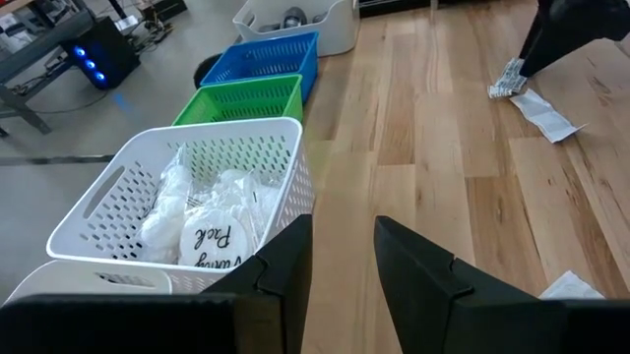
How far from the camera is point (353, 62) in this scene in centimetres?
49.0

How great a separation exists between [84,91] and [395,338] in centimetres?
394.4

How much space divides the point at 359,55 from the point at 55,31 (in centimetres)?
370.0

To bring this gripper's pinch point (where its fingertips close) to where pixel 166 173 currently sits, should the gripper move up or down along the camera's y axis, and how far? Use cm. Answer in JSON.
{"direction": "up", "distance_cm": 2.5}

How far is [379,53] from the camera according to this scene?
48.9cm

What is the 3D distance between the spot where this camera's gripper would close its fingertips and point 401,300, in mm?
31

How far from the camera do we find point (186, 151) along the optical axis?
12.12 inches

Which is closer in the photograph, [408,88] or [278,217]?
[278,217]

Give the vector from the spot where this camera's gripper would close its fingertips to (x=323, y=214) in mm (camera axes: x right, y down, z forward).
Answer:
(-4, 15, 199)

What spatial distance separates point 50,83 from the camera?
3343 mm

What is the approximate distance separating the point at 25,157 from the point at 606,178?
11.431ft

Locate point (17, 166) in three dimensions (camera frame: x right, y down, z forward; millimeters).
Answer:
(-2377, -103, 2502)

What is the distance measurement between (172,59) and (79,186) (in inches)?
66.61

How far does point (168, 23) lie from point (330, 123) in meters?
4.38

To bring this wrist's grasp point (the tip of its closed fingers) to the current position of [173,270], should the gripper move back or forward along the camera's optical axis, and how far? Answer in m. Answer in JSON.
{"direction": "forward", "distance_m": 0.090}

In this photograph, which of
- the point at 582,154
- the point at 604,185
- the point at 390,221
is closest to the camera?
the point at 390,221

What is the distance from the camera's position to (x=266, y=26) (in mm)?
584

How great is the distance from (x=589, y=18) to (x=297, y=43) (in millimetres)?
345

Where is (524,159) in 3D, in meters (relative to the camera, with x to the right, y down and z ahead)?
(0.191, -0.018, 0.291)

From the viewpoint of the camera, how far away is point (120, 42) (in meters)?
3.18

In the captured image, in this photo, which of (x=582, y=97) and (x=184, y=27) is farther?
(x=184, y=27)

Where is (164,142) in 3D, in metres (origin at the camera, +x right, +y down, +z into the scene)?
(-0.157, -0.039, 0.329)

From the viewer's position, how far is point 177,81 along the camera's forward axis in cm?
279.4

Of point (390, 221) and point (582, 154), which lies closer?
point (390, 221)

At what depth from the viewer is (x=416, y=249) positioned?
0.260 ft

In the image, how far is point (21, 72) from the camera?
3.16 m

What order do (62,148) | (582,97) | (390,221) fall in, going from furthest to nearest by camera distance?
1. (62,148)
2. (582,97)
3. (390,221)
